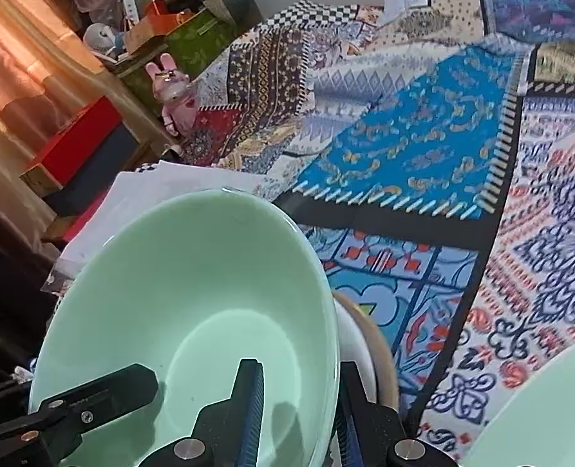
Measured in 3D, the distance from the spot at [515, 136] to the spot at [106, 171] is 34.8 in.
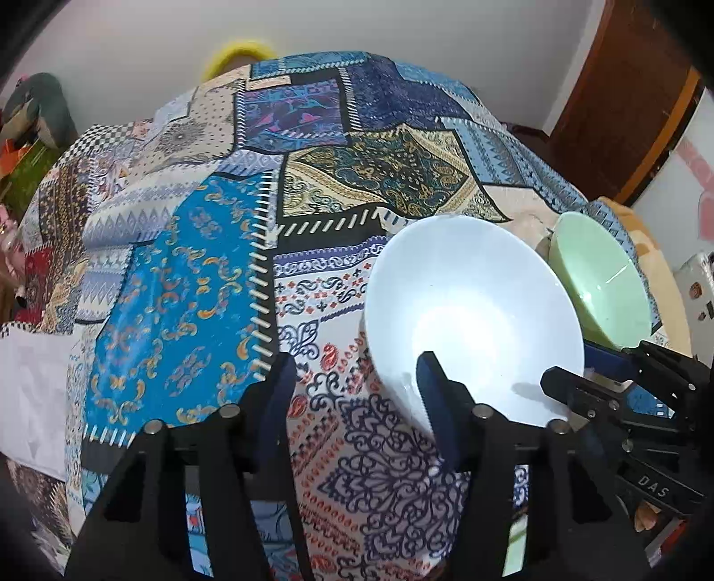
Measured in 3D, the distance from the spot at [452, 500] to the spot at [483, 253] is 5.8 in.
